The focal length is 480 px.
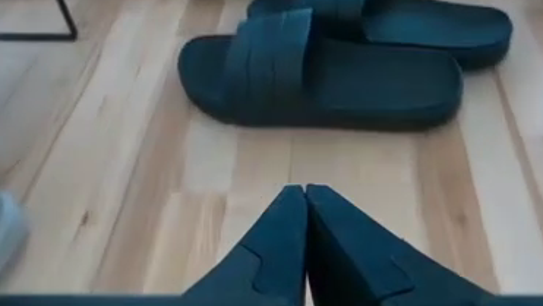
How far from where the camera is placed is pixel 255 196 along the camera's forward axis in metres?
0.354

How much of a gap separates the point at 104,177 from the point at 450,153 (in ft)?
0.889

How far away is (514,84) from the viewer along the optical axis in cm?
41.4

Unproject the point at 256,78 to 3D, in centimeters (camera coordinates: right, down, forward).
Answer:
(-1.2, -5.9, 36.9)

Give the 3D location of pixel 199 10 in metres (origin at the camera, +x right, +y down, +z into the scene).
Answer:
(-0.080, -0.159, 0.520)

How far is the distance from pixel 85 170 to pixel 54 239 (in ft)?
0.206

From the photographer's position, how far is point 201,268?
319 millimetres

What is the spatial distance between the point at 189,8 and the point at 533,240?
0.404 m

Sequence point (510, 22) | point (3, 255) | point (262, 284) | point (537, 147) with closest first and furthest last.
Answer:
point (262, 284), point (3, 255), point (537, 147), point (510, 22)

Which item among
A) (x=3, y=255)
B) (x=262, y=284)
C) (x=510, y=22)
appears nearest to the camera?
(x=262, y=284)

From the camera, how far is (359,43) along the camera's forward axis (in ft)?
1.383

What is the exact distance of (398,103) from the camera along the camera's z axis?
0.369 metres

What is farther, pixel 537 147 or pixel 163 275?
pixel 537 147

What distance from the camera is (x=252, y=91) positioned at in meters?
0.371

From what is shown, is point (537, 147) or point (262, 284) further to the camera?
point (537, 147)

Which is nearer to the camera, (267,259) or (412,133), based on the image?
(267,259)

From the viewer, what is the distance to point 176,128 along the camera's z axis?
406mm

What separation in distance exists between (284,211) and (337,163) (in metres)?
0.286

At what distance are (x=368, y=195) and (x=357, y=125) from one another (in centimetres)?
6.5

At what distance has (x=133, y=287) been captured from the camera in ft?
1.026

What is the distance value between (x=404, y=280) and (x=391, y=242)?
0.47 inches

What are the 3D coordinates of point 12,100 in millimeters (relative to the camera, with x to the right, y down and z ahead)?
(-247, -50, 443)

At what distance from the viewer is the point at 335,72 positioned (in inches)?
15.57
